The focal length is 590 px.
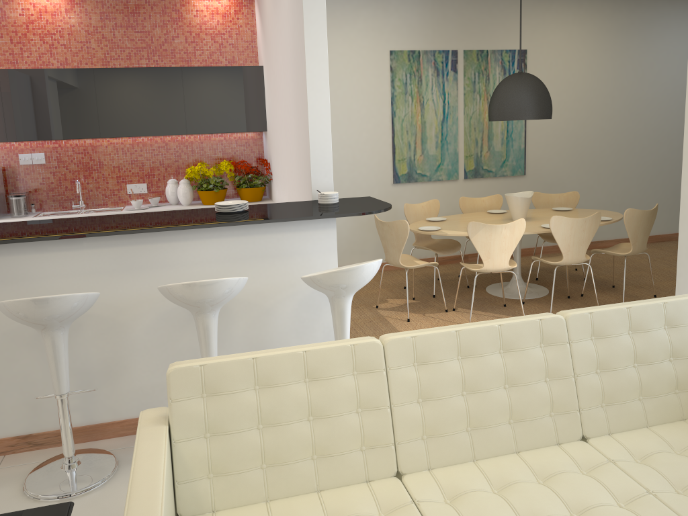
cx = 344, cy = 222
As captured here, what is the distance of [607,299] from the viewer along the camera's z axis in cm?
563

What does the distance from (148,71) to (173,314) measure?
3202 mm

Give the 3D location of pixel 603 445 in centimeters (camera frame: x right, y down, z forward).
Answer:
(101, 87, 232)

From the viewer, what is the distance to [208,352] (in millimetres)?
3106

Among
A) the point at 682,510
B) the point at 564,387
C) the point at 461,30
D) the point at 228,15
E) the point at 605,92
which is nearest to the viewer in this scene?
the point at 682,510

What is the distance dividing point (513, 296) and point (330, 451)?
13.4 feet

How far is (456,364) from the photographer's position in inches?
90.3

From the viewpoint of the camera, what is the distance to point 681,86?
306 inches

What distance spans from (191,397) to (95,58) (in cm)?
489

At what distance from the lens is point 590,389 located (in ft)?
7.89

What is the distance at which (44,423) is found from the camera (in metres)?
3.32

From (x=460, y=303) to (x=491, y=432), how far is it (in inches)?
136

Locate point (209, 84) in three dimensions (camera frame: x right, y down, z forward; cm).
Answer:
(-133, -138, 592)

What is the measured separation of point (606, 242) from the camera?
7809 mm

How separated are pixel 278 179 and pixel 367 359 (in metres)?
3.62

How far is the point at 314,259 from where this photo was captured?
3585 millimetres

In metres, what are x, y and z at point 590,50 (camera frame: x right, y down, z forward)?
(3.05, -2.14, 7.35)

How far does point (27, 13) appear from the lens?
225 inches

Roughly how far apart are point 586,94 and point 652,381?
5716mm

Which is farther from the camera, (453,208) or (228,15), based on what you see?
(453,208)

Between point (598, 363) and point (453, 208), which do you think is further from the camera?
point (453, 208)

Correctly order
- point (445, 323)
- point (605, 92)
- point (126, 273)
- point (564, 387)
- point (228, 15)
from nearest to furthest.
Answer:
point (564, 387) < point (126, 273) < point (445, 323) < point (228, 15) < point (605, 92)
